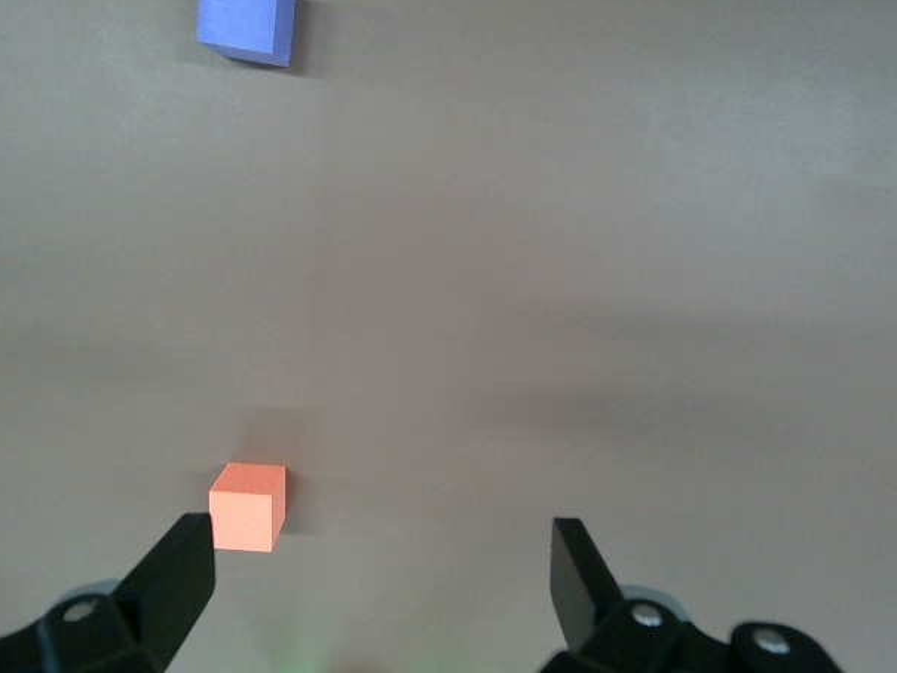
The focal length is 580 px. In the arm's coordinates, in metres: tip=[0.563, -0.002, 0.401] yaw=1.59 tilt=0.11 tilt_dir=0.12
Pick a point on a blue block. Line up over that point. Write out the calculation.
Blue block: at (245, 0)
Going straight down, the gripper lands at: (405, 287)
Error right in the picture ≈ -0.118 m
Error up in the picture ≈ 0.237 m
Picture right, in the arm's axes = (cos(yaw), sin(yaw)) = (cos(1.59), sin(1.59)) = (-0.019, 1.000)
Picture up, in the arm's axes = (-sin(yaw), cos(yaw)) = (-1.000, -0.019)
Move = error right × picture right + error up × picture up = -0.118 × (-0.019, 1.000) + 0.237 × (-1.000, -0.019) = (-0.235, -0.123) m
New position = tip + move = (0.563, -0.002) + (-0.235, -0.123) = (0.328, -0.125) m
Length of the move = √((-0.235)² + (-0.123)²) = 0.265 m
Lined up to begin with (within 0.02 m)? 0.265 ≥ 0.02, so no
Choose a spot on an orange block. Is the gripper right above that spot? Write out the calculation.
Orange block: at (248, 493)
Going straight down, the gripper lands at: (405, 287)
Error right in the picture ≈ -0.154 m
Error up in the picture ≈ -0.191 m
Picture right, in the arm's axes = (cos(yaw), sin(yaw)) = (cos(1.59), sin(1.59)) = (-0.019, 1.000)
Picture up, in the arm's axes = (-sin(yaw), cos(yaw)) = (-1.000, -0.019)
Move = error right × picture right + error up × picture up = -0.154 × (-0.019, 1.000) + (-0.191) × (-1.000, -0.019) = (0.194, -0.150) m
New position = tip + move = (0.563, -0.002) + (0.194, -0.150) = (0.757, -0.152) m
Length of the move = √(0.194² + (-0.150)²) = 0.245 m
Lined up (within 0.02 m)? 0.245 ≥ 0.02, so no
